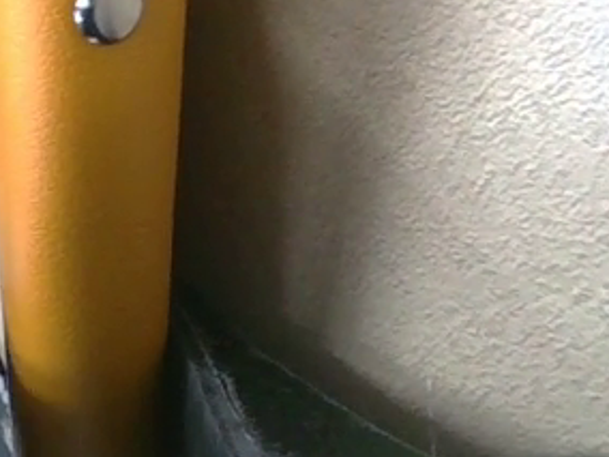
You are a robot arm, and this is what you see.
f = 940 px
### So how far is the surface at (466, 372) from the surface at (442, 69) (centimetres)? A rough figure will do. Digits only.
3

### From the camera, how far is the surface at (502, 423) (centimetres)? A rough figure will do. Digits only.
10

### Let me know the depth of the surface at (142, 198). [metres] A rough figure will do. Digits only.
0.11

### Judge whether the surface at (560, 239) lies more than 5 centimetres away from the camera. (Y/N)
Y

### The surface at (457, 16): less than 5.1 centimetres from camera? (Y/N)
N

